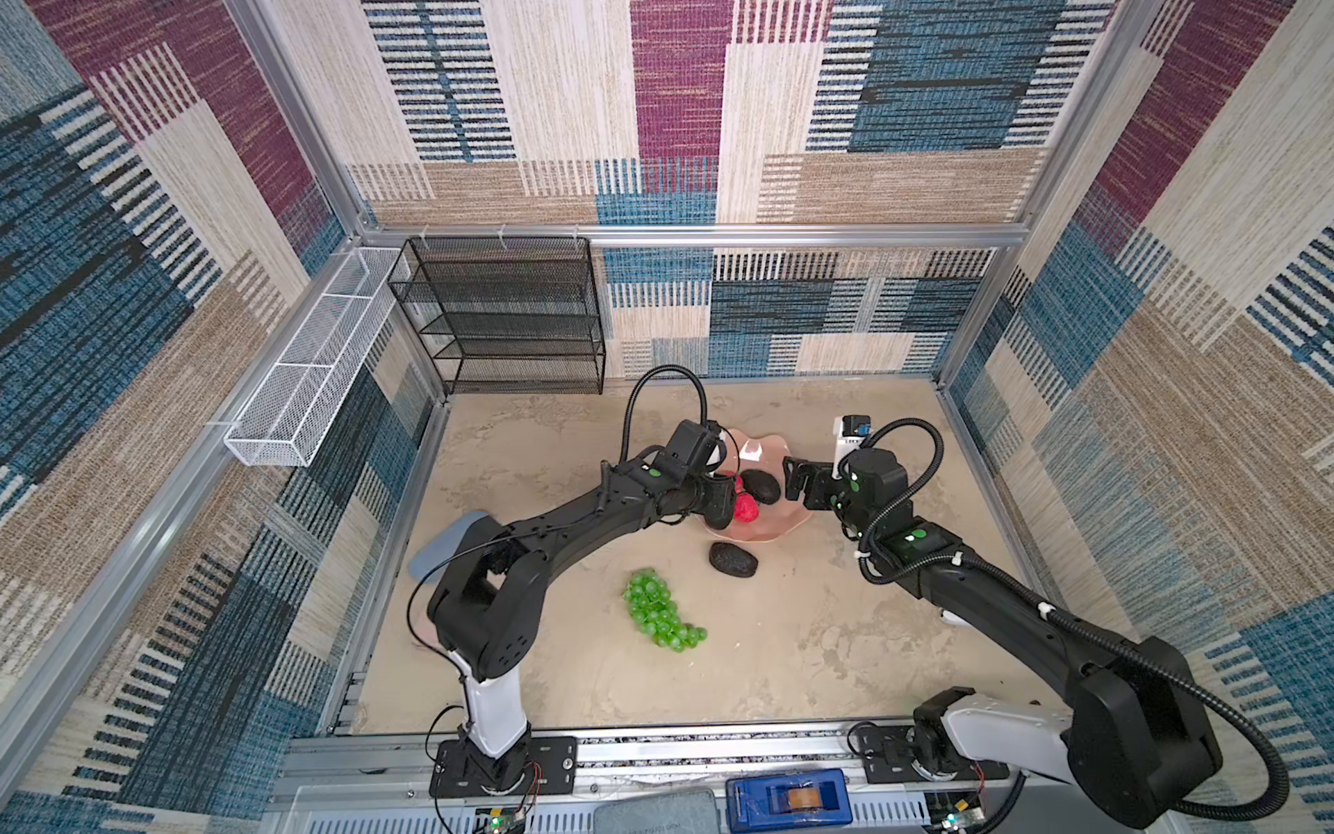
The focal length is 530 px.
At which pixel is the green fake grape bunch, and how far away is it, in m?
(651, 605), 0.870 m
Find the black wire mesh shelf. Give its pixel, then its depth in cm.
(484, 312), 111.7 cm
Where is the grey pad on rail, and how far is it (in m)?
(681, 811), 0.687 m
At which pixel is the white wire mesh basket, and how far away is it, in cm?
(283, 418), 72.0 cm
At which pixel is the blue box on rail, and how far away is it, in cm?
(804, 798), 67.0 cm
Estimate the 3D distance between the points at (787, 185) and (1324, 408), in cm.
72.3
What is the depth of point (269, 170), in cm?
76.0
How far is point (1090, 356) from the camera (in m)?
0.836
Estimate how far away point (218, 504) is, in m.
0.663
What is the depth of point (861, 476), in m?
0.640
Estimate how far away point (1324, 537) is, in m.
0.540
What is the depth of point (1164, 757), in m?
0.418
